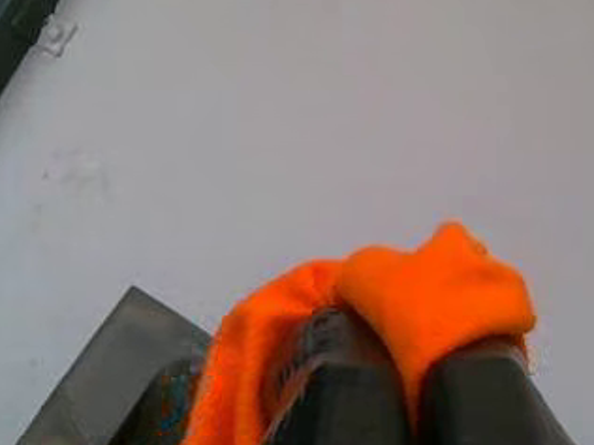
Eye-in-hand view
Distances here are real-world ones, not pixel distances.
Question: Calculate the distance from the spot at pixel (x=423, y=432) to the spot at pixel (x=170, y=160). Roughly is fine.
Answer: approx. 0.64 m

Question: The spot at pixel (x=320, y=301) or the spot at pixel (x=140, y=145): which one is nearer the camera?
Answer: the spot at pixel (x=320, y=301)

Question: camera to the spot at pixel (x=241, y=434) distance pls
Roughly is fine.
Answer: approx. 0.09 m

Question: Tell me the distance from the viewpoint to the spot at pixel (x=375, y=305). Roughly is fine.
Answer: approx. 0.08 m

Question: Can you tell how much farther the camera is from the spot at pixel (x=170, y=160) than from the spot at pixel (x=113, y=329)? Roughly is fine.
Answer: approx. 0.23 m

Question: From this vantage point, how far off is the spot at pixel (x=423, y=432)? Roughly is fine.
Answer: approx. 0.07 m

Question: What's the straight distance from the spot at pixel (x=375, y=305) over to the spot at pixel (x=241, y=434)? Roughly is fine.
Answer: approx. 0.02 m

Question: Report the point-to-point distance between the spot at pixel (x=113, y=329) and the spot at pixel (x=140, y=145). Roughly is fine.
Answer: approx. 0.28 m

